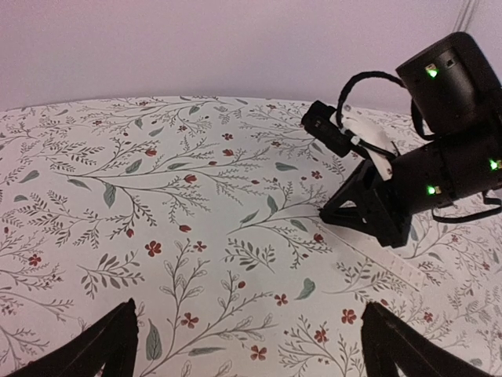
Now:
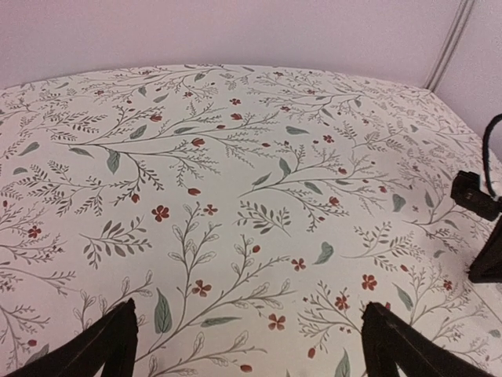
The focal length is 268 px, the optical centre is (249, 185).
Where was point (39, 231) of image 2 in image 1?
[39, 259]
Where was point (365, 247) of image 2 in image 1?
[347, 283]
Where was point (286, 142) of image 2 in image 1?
[275, 179]
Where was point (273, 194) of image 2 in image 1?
[259, 231]
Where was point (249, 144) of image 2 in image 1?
[239, 181]
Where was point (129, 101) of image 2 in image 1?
[125, 134]
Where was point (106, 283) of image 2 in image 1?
[102, 312]
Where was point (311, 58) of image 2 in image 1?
[304, 90]
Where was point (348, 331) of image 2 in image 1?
[326, 362]
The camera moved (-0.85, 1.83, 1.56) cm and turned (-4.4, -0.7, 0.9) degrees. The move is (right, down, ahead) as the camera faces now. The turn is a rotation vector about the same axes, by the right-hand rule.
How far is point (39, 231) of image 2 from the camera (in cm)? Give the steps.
In image 1: (39, 259)
Lens distortion: too large to triangulate
Depth by eye ~ 19.4 cm
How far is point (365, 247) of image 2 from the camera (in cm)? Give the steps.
In image 1: (347, 283)
Lens distortion: too large to triangulate
Depth by eye ~ 23.8 cm
